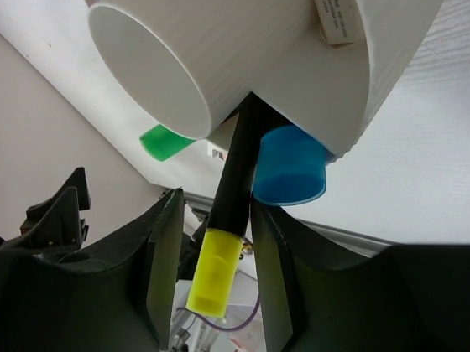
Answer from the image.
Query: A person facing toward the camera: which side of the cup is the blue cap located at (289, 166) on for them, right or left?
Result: Left.
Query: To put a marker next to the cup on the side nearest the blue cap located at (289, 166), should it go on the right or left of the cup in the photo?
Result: Right.
